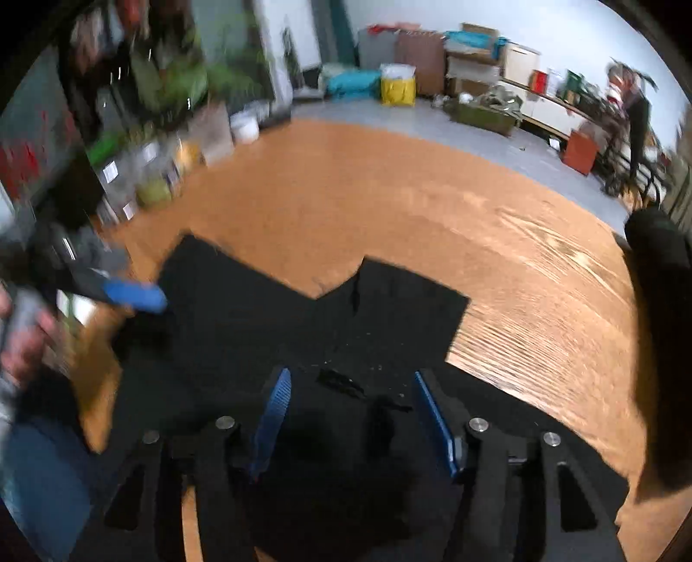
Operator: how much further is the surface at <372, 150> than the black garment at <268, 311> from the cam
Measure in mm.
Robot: around 162 millimeters
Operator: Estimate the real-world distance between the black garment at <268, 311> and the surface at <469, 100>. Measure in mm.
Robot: around 1990 millimeters
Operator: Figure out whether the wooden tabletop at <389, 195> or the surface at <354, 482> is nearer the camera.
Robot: the surface at <354, 482>
